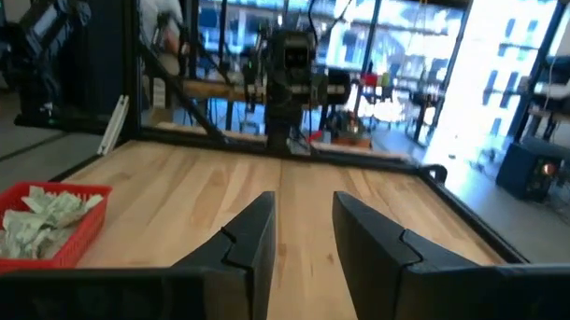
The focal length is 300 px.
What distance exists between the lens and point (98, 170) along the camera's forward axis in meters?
0.561

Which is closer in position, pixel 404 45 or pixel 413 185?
pixel 413 185

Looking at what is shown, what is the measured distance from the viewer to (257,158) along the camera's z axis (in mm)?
736

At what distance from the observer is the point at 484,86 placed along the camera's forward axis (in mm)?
4053

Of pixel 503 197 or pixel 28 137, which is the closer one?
pixel 28 137

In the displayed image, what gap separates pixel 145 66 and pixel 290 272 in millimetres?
579

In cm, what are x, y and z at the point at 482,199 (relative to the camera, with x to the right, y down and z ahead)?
(175.2, 34.8, 270.3)

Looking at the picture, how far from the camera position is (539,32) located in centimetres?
386.4

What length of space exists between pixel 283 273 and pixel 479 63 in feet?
15.319

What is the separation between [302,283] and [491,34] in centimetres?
477.8

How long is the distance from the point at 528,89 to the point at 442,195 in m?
4.289

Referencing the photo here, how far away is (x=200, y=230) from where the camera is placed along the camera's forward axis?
1.422 ft

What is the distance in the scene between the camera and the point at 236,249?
66 mm

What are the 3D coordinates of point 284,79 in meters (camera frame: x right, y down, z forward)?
(-0.001, -0.136, 0.514)

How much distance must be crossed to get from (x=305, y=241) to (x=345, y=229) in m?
0.364

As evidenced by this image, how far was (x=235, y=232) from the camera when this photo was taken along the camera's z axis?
0.074m

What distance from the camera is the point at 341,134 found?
2421mm

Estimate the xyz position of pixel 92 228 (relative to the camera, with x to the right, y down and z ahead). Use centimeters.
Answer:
(-23.0, 8.2, 36.2)

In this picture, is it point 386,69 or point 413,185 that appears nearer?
point 413,185

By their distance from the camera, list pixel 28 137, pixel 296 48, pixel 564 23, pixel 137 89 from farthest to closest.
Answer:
pixel 564 23 → pixel 28 137 → pixel 137 89 → pixel 296 48

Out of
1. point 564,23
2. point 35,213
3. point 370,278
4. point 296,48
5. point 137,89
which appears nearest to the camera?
point 370,278

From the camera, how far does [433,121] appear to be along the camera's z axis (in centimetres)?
414.6

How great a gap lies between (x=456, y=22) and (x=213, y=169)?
4.419m
